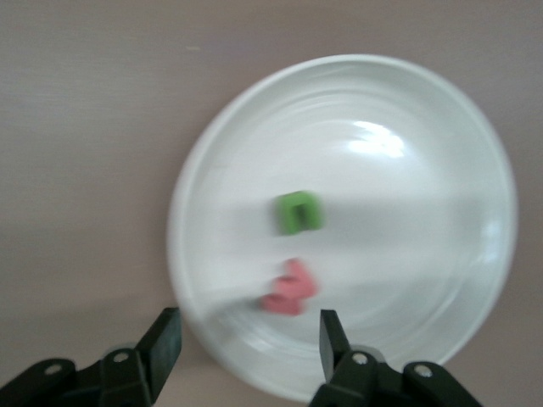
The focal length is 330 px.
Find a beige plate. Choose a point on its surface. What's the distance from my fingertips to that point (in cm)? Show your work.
Where the fingertips would meet: pixel (252, 324), depth: about 16.4 cm
Beige plate: pixel (407, 212), depth: about 20.4 cm
Ahead = object depth - fingertip depth = 20.4 - 16.4 = 4.0 cm
Right of the fingertips: about 9.4 cm
Down from the fingertips: about -5.5 cm
Total distance = sqrt(ahead^2 + right^2 + down^2) = sqrt(4.0^2 + 9.4^2 + (-5.5)^2) = 11.6 cm
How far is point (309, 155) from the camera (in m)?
0.192
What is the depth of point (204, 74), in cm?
18.5
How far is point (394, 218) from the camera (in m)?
0.204
